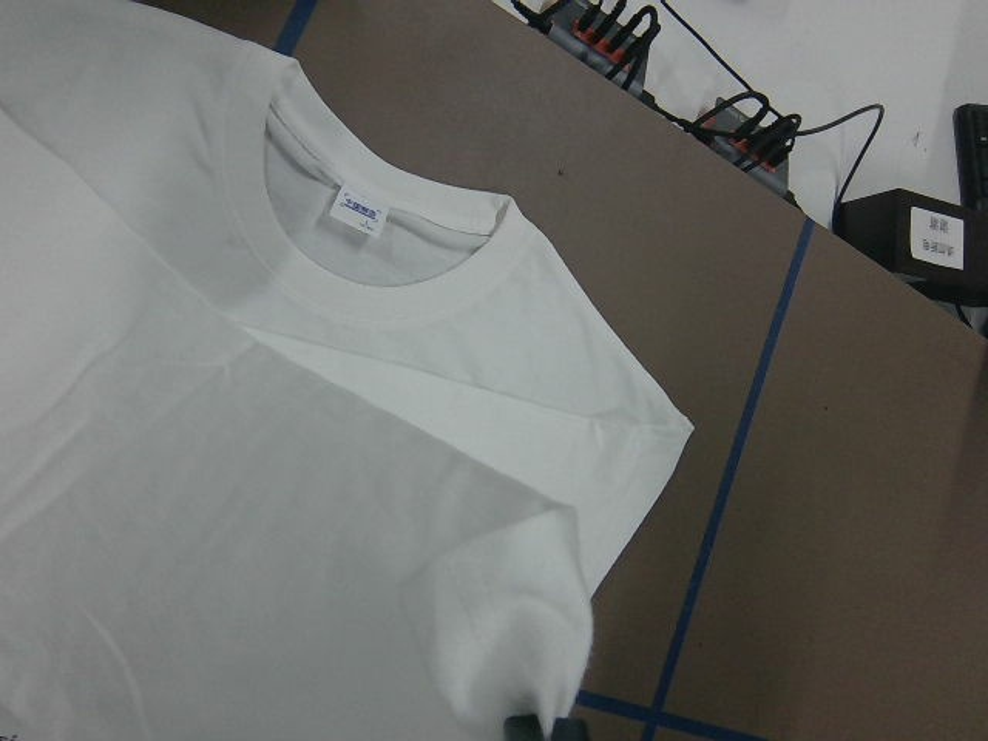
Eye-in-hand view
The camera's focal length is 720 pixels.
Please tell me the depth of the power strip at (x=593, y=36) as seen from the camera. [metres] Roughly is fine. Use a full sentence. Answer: From the lens, the power strip at (x=593, y=36) is about 0.56 m away.
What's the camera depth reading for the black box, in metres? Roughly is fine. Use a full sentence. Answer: The black box lies at roughly 0.69 m from the camera.
